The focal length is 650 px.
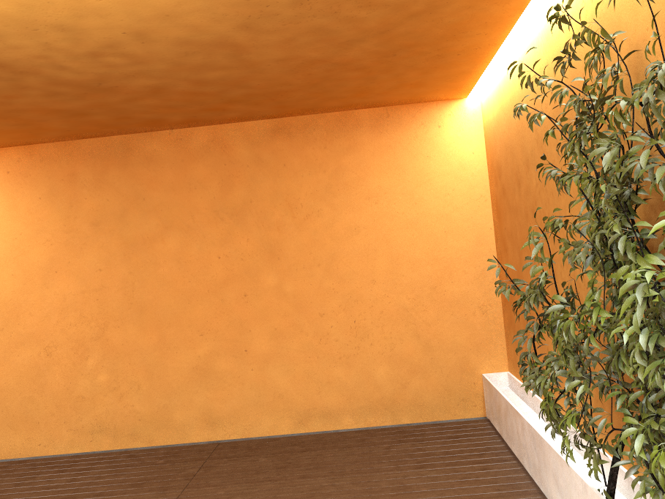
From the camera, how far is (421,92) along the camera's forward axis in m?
5.71

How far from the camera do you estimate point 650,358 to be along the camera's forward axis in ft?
5.94

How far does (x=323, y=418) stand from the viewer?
616 cm

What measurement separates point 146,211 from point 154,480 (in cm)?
248

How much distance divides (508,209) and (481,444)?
1.93 m

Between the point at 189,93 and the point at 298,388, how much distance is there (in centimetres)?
288

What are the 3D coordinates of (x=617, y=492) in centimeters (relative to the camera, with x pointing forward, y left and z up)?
(341, -150, -128)

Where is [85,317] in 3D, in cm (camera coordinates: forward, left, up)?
(628, 238, -65)

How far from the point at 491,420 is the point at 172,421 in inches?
117

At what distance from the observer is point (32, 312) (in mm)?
6305

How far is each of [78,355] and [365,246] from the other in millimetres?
2948

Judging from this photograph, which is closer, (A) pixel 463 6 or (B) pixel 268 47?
(A) pixel 463 6

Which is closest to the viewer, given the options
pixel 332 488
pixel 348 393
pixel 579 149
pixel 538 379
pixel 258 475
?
pixel 579 149

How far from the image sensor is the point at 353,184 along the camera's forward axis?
20.2 ft

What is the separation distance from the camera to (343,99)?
18.7 feet

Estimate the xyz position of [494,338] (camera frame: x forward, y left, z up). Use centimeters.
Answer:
(608, -152, -83)

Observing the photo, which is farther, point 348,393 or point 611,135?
point 348,393

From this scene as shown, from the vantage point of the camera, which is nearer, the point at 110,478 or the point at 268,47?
the point at 268,47

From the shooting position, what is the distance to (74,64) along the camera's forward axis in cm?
409

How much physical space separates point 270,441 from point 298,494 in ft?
4.73

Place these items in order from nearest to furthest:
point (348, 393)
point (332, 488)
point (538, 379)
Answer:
point (538, 379) < point (332, 488) < point (348, 393)

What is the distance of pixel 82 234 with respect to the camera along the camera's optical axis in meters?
6.28

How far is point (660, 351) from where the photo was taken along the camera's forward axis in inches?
71.9
